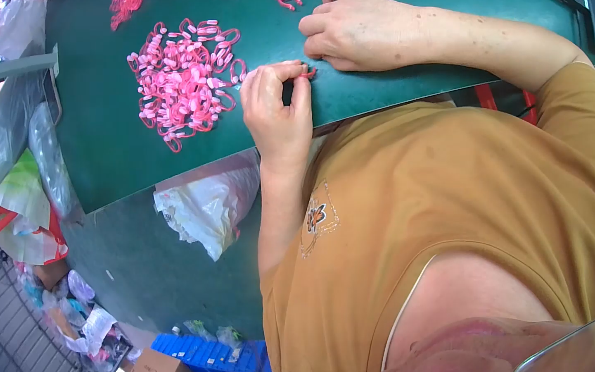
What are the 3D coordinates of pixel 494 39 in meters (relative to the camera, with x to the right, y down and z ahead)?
(0.187, -0.142, 0.158)

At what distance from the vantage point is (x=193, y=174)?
2.812 ft

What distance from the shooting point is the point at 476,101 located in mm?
840

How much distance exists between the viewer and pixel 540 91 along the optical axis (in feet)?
0.55

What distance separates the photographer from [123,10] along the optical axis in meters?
0.30

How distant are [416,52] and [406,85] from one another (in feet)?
0.31

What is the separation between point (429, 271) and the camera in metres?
0.16

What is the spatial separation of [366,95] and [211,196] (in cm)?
69.4

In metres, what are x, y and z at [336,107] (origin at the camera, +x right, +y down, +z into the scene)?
(0.050, -0.101, 0.314)

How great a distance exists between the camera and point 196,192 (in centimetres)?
84.9

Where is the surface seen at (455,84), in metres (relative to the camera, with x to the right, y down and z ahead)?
(0.204, -0.132, 0.265)

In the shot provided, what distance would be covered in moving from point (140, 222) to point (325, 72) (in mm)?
1933

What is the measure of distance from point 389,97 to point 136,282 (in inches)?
114.10

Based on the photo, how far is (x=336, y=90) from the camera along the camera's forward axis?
0.30 m

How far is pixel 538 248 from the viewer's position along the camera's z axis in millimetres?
105

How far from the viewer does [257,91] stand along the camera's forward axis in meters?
0.26
